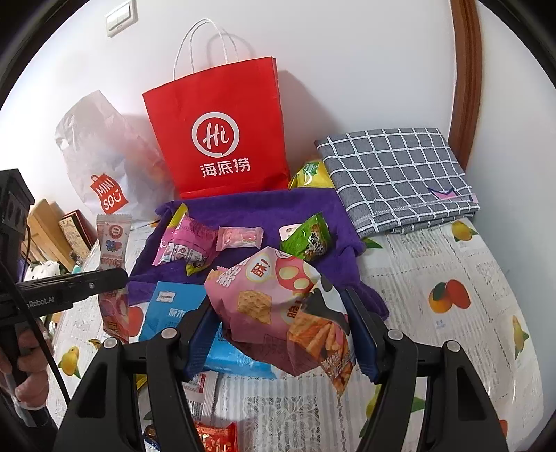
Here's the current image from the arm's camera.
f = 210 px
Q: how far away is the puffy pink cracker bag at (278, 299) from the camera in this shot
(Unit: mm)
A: 84 millimetres
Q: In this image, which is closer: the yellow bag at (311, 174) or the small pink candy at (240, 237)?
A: the small pink candy
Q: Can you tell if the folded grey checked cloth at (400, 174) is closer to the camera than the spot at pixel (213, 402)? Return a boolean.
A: false
